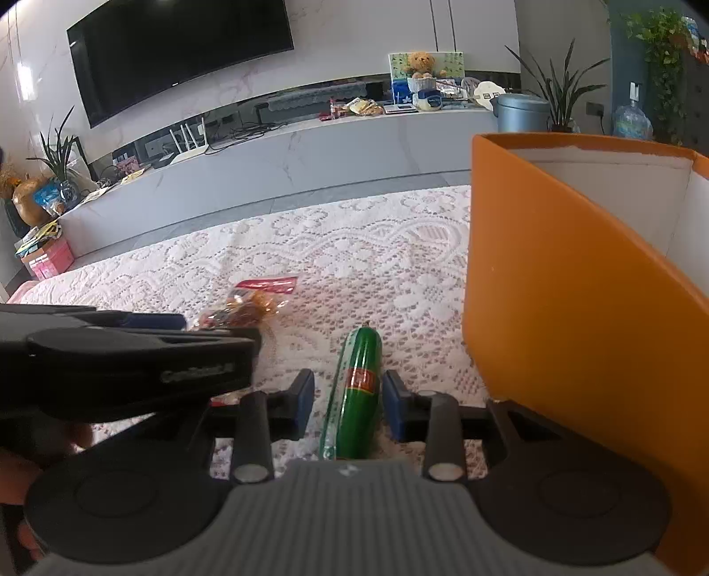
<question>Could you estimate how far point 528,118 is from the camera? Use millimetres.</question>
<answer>1098 millimetres from the camera.</answer>
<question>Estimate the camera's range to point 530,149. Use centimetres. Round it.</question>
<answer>Approximately 12 centimetres.</answer>
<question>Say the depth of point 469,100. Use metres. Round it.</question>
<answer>Somewhere near 1.33 metres.</answer>
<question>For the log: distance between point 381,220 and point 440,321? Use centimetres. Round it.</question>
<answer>Estimated: 14 centimetres.</answer>
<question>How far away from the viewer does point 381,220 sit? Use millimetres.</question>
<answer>Looks like 301 millimetres.</answer>
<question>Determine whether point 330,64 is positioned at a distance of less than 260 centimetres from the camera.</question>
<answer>yep</answer>
